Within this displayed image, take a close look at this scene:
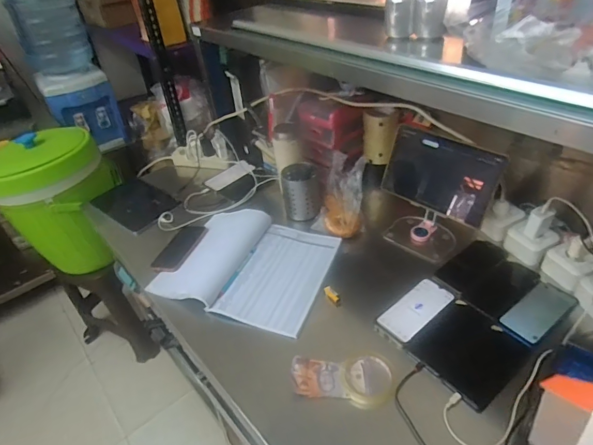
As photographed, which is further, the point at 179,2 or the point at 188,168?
the point at 179,2

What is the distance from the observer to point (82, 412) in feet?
4.99

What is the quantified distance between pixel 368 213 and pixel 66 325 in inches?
59.24

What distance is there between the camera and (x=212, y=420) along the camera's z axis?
133.8cm

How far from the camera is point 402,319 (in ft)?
2.55

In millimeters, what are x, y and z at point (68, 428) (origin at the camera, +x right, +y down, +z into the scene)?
(-844, 762, 1480)

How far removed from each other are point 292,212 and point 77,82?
1367 mm

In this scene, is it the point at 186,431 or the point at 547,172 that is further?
the point at 186,431

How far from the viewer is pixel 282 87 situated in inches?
43.53

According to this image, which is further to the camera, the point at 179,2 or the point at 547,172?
the point at 179,2

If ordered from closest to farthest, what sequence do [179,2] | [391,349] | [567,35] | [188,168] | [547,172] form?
[567,35]
[391,349]
[547,172]
[188,168]
[179,2]

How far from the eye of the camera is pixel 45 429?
1.49 m

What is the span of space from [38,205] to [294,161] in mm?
767

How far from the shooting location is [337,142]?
106.9 centimetres

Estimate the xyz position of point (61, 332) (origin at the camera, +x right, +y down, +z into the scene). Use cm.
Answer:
(-106.7, 50.1, 181.7)

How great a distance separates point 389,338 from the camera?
2.471 feet

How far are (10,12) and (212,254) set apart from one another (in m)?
1.46

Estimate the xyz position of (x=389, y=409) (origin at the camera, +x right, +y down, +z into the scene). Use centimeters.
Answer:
(15.0, 30.4, 65.1)

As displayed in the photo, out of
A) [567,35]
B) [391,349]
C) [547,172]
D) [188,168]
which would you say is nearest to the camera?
[567,35]

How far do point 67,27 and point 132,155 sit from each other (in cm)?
69.6

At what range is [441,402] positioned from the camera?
651 millimetres

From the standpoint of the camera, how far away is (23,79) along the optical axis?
5.739ft

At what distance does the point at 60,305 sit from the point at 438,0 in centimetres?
201.4
